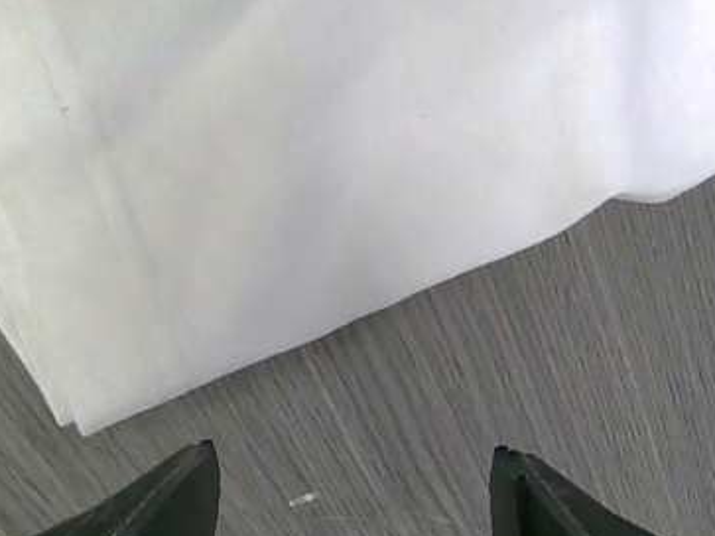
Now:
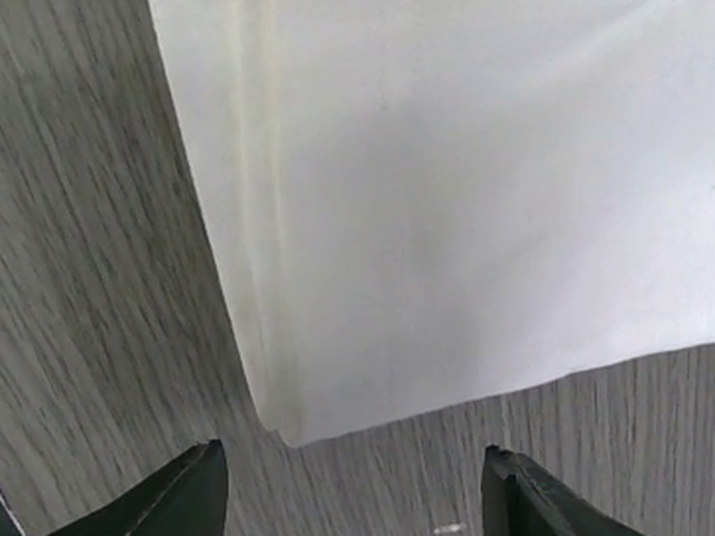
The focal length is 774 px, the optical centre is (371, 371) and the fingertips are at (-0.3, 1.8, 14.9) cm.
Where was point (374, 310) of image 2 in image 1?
[129, 293]
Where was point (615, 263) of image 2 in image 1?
[355, 205]
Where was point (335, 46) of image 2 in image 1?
out of view
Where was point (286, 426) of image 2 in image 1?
[80, 416]
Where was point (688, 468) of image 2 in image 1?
[533, 394]
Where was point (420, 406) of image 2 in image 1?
[213, 373]
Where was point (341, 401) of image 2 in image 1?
[127, 381]
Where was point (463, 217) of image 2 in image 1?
[183, 191]
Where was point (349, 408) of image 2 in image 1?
[137, 387]
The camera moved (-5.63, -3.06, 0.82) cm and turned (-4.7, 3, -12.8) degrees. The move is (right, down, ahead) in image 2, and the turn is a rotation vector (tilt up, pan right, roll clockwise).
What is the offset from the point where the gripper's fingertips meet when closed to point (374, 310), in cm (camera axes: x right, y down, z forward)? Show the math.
Same point in image 1: (129, 293)
Lens distortion: small
Corrected for the turn = (129, 293) rotated by (4.7, -3, 12.8) degrees = (112, 168)
Shift in x = 112 - 374 = -262 px
Pixels from centre = 112 - 371 = -259 px
Depth = (focal length * move right - pixels from centre * move ahead) / shift = (774 * (-5.63) - (-259) * 0.82) / (-262) = (-4357.62 - (-212.38)) / (-262) = -4145.24 / (-262) = 15.8 cm
Right of the camera = (x - centre x) * depth / focal length = (374 - 371) * 15.8 / 774 = 0.1 cm
Down from the camera = (y - centre y) * depth / focal length = (310 - 371) * 15.8 / 774 = -1.2 cm
Offset = (right, down, depth) - fingertips = (0.1, -1.2, 15.8) - (-0.3, 1.8, 14.9) = (0.4, -3.0, 0.9) cm
Between the fingers? no
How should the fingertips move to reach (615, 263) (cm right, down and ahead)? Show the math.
Same point in image 1: (355, 205)
Lens distortion: small
Corrected for the turn = (355, 205) rotated by (4.7, -3, 12.8) degrees = (359, 134)
Shift in x = 359 - 615 = -256 px
Pixels from centre = 359 - 371 = -12 px
Depth = (focal length * move right - pixels from centre * move ahead) / shift = (774 * (-5.63) - (-12) * 0.82) / (-256) = (-4357.62 - (-9.84)) / (-256) = -4347.78 / (-256) = 17.0 cm
Right of the camera = (x - centre x) * depth / focal length = (615 - 371) * 17.0 / 774 = 5.4 cm
Down from the camera = (y - centre y) * depth / focal length = (263 - 371) * 17.0 / 774 = -2.4 cm
Offset = (right, down, depth) - fingertips = (5.4, -2.4, 17.0) - (-0.3, 1.8, 14.9) = (5.7, -4.2, 2.1) cm
Between the fingers? no
